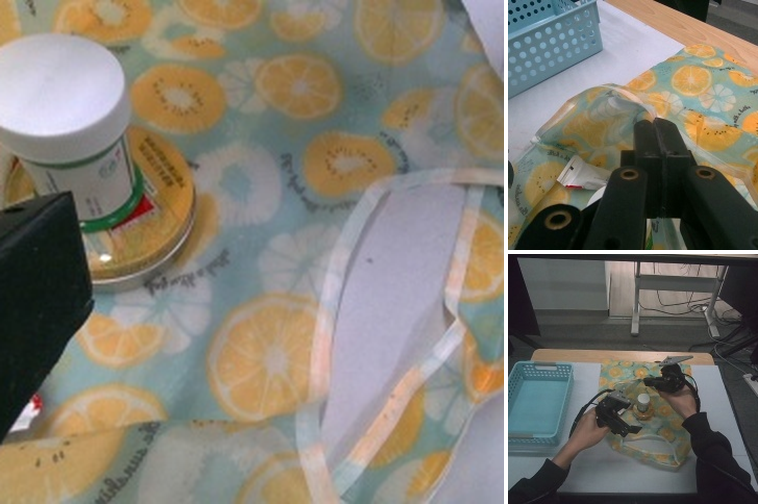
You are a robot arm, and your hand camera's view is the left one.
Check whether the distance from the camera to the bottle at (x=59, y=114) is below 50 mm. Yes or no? No.
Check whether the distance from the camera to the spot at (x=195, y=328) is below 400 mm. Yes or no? Yes.
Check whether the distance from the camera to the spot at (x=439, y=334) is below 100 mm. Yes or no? No.
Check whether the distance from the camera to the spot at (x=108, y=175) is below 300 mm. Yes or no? Yes.
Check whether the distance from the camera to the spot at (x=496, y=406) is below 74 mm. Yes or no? No.
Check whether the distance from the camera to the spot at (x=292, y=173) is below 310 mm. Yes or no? Yes.
